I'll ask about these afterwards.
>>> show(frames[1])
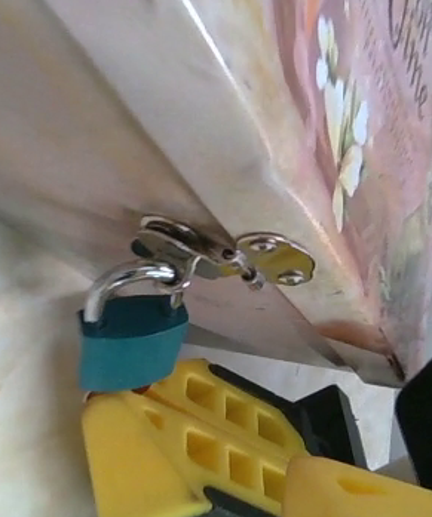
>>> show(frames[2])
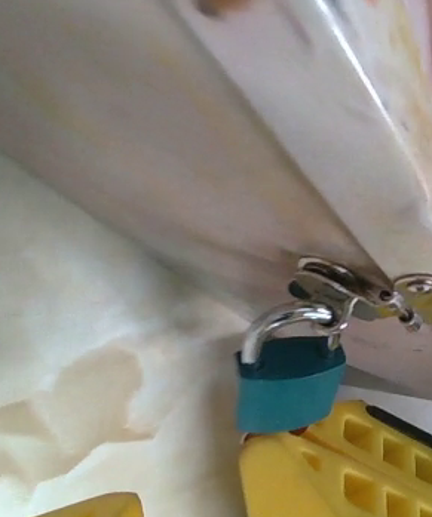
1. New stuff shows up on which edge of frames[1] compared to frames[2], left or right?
Right
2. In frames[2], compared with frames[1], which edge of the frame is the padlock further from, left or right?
Left
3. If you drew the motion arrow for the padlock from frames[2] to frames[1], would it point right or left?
Left
